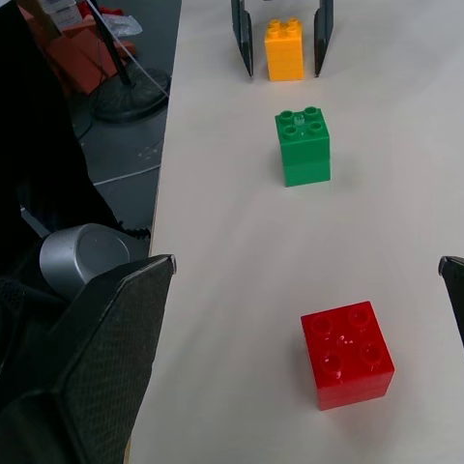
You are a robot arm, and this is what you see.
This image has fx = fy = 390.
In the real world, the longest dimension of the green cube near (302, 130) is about 4.4 centimeters.
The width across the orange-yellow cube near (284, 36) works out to 2.9 centimeters.
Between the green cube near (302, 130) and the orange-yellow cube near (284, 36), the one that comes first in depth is the green cube.
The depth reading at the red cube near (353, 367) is 14.3 centimeters.
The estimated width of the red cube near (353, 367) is 2.9 centimeters.
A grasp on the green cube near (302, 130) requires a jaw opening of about 2.8 centimeters.
